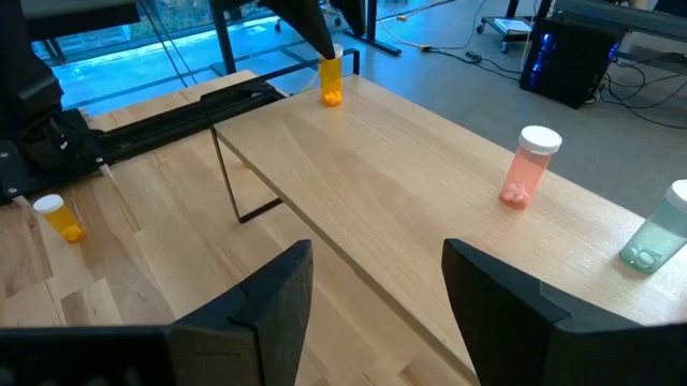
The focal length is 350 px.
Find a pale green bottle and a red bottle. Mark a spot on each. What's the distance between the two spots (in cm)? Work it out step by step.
Pale green bottle: pixel (656, 232), depth ≈ 21.7 cm
Red bottle: pixel (528, 166), depth ≈ 25.2 cm
Gap across the image ≈ 7.7 cm
Depth gap = 25.2 − 21.7 = 3.5 cm
Straight-line distance = √(gap across the image² + depth gap²) = √(7.7² + 3.5²) = 8.5 cm
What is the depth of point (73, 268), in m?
0.401
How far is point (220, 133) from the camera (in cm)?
35.2
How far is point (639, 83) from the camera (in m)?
2.494
